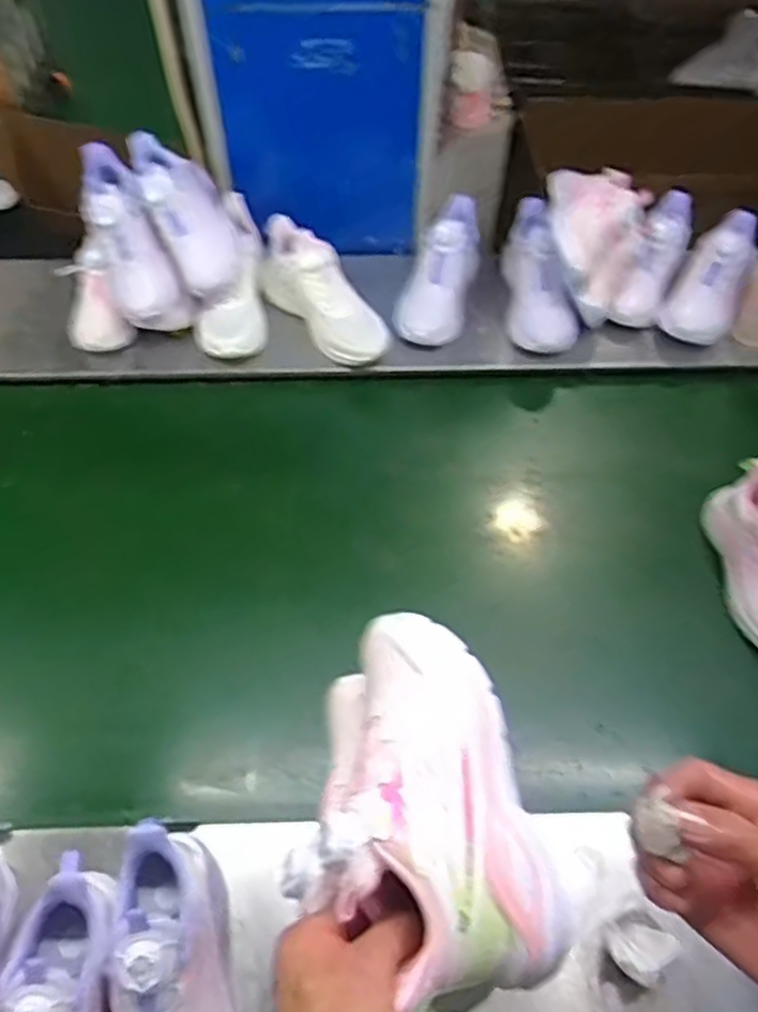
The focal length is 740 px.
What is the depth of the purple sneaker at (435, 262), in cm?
101.4
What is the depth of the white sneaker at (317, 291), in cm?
100.0
